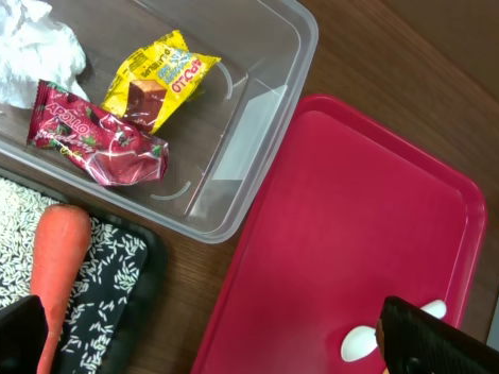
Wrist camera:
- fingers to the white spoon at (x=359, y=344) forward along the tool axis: 180 millimetres
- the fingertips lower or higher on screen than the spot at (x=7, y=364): higher
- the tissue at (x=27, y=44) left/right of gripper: left
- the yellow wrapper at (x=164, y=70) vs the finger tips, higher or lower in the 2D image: higher
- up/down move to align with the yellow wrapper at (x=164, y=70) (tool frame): up: 38 millimetres
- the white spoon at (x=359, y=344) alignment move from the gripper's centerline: right: 151 millimetres and down: 228 millimetres
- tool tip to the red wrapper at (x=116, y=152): 193 millimetres
